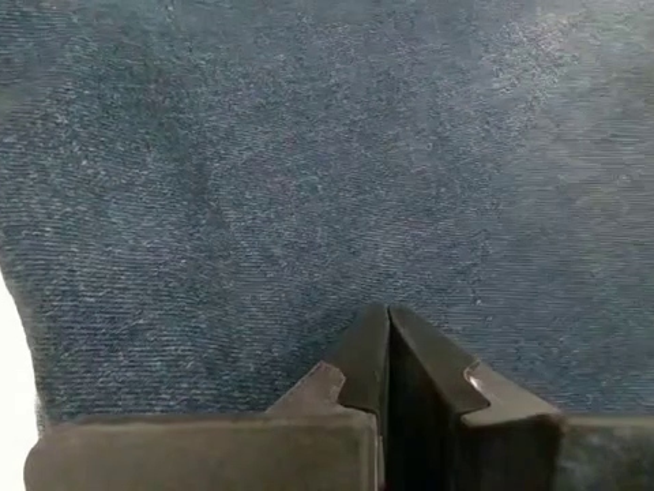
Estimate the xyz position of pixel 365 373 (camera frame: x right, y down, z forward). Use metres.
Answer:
(0.006, 0.020, 0.069)

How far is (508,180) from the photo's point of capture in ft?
0.469

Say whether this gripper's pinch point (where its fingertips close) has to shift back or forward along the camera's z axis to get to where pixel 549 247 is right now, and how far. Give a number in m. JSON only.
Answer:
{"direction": "forward", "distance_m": 0.029}

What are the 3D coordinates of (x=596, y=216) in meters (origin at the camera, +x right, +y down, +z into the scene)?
(0.091, -0.010, 0.145)

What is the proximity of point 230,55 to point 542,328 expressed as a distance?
0.127 meters

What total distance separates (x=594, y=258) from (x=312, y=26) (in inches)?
4.77

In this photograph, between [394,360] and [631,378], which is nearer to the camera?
[394,360]

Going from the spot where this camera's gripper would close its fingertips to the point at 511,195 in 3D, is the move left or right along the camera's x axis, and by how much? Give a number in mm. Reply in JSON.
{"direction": "right", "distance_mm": 46}

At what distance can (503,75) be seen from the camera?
0.156 m

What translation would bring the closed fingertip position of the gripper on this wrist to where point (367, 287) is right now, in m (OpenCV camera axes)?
(-0.003, -0.009, 0.012)

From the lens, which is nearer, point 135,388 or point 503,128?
point 135,388

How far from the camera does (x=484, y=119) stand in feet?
0.489

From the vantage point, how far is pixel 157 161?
122mm

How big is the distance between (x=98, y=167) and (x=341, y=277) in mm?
70

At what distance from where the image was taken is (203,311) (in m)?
0.109

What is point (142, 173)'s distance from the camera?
0.120m

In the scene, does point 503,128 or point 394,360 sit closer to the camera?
point 394,360

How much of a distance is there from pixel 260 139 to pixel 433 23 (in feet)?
0.265

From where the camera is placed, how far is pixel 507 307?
127 millimetres

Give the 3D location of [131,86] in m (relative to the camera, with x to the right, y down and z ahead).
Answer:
(-0.055, -0.045, 0.127)

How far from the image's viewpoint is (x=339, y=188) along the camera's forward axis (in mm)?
130

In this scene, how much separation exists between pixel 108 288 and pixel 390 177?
3.26 inches

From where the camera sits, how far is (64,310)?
0.101 meters

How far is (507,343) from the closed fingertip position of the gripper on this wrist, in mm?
40

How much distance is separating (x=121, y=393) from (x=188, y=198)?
0.051 metres
